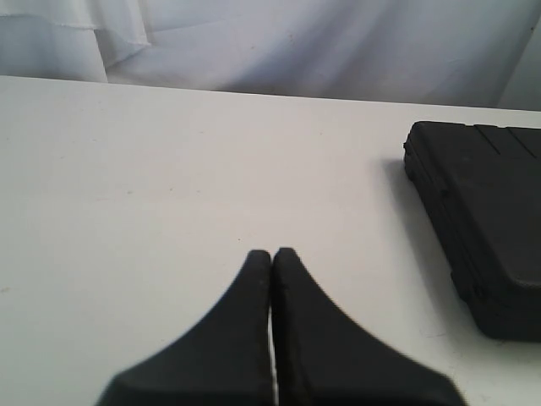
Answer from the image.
<question>Quick one: depth of the point at (204, 113), in mm?</question>
<answer>614 mm</answer>
<question>Which is nearer to us in this shot, the point at (366, 131) or the case?</question>
<answer>the case</answer>
